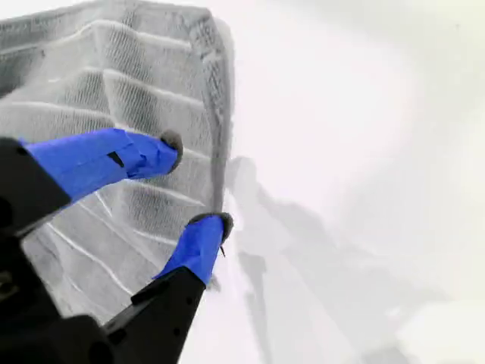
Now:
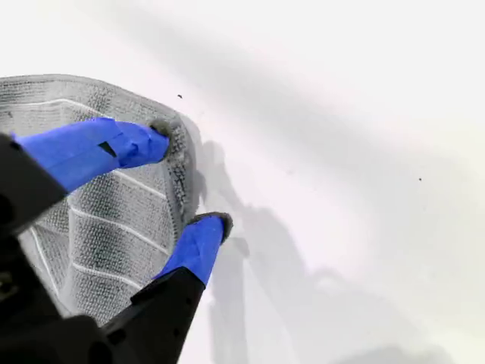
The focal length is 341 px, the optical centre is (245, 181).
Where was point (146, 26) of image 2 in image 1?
out of view
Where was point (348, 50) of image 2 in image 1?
out of view
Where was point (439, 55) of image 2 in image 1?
out of view
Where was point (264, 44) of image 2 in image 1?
out of view
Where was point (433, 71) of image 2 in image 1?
out of view
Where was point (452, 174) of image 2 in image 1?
out of view
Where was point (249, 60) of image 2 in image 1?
out of view
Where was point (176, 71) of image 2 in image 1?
out of view
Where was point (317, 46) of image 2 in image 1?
out of view
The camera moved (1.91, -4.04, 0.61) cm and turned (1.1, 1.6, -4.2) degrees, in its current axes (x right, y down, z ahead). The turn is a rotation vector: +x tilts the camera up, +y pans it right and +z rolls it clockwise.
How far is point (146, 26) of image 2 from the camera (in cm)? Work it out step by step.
In image 1: out of view, so can't triangulate
Estimated depth ≈ 16.8 cm
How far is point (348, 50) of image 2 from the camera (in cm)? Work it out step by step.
In image 1: out of view, so can't triangulate
Estimated depth ≈ 13.8 cm
